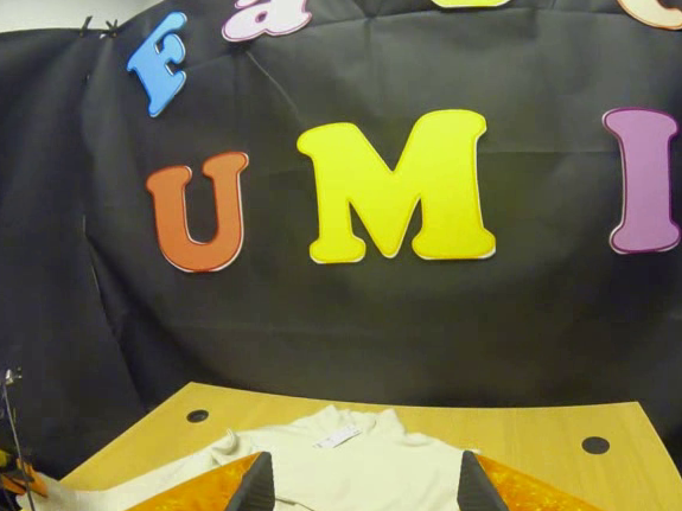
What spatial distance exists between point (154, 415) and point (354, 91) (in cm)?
102.0

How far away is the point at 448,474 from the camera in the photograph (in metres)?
0.515

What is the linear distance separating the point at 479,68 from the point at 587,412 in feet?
2.758

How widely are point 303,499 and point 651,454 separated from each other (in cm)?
63.6

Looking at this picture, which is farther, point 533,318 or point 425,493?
point 533,318

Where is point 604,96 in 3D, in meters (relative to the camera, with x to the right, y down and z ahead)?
(0.492, -0.376, 0.546)

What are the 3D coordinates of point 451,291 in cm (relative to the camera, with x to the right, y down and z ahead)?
(21.6, 7.6, 72.0)

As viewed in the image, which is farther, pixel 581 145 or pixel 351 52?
pixel 351 52

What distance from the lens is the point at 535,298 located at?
65.8 centimetres

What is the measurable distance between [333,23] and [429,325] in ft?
2.682

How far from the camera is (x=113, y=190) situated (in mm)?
980

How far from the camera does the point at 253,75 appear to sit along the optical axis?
812 mm

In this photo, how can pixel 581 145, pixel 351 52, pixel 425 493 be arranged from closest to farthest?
1. pixel 425 493
2. pixel 581 145
3. pixel 351 52

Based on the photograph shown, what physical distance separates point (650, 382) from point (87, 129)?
1.721 metres

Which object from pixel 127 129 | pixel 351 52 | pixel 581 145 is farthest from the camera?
pixel 127 129

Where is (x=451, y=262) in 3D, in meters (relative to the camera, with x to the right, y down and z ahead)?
(0.212, 0.013, 0.711)

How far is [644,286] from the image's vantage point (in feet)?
1.850

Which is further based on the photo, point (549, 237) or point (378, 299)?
point (378, 299)

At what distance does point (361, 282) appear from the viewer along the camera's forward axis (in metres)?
0.785

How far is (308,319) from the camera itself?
0.844 m

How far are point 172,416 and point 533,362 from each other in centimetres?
88.8

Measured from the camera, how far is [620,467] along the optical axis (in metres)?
0.409

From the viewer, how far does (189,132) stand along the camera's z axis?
894mm
